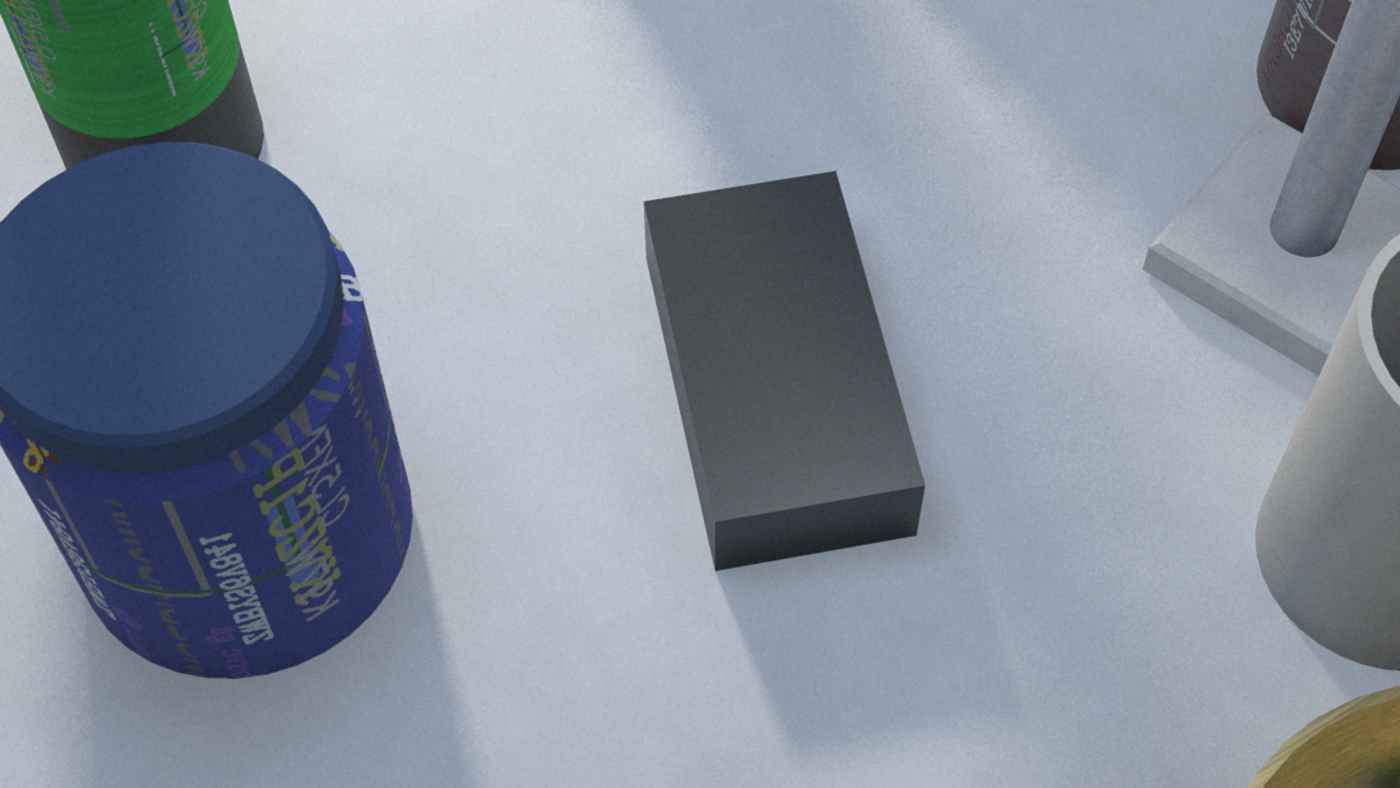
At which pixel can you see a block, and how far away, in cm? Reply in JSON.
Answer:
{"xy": [781, 372], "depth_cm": 57.3}

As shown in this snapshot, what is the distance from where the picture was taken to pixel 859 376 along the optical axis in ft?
1.878

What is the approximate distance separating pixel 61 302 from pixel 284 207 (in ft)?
0.175

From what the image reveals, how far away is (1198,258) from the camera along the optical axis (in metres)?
0.608

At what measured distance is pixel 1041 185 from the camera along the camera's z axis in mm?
640

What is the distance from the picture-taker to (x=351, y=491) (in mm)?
513

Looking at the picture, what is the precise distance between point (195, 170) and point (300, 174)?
151 mm

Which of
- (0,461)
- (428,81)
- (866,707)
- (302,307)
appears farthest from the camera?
(428,81)

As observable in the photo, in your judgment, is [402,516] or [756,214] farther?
[756,214]

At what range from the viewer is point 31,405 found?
46.1 centimetres

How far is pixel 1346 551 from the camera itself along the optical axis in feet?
1.721

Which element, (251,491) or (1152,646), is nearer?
(251,491)

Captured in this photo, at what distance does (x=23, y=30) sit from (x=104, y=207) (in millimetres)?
108

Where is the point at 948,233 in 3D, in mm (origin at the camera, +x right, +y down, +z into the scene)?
(73, -47, 631)

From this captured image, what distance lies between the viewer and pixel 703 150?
64.8cm

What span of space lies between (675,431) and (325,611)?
0.113 meters

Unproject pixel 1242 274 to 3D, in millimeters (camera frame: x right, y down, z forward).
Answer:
(153, -34, 605)

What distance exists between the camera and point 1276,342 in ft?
1.983
